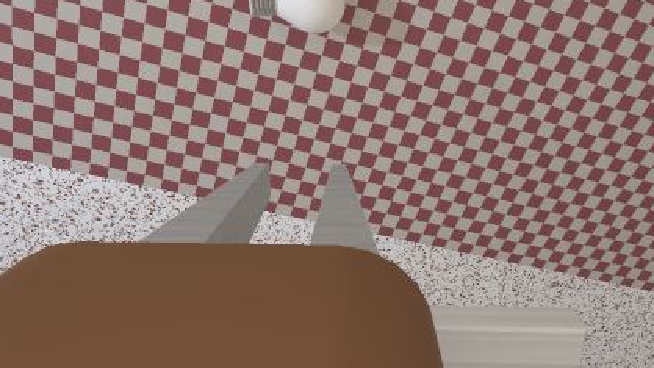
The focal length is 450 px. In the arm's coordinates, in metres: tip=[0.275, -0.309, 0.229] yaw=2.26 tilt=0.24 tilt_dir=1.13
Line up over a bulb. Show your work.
Bulb: at (302, 2)
Going straight down, the gripper lands at: (309, 14)
Offset right in the picture ≈ -0.005 m
Offset up in the picture ≈ 0.009 m
Picture right, in the arm's axes = (cos(yaw), sin(yaw)) = (cos(2.26), sin(2.26)) = (-0.636, 0.772)
Picture up, in the arm's axes = (-sin(yaw), cos(yaw)) = (-0.772, -0.636)
Move = offset right × picture right + offset up × picture up = -0.005 × (-0.636, 0.772) + 0.009 × (-0.772, -0.636) = (-0.004, -0.010) m
New position = tip + move = (0.275, -0.309) + (-0.004, -0.010) = (0.271, -0.319) m
Distance to move = √((-0.004)² + (-0.010)²) = 0.011 m
Lined up before the move (within 0.02 m)? 0.011 < 0.02, so yes
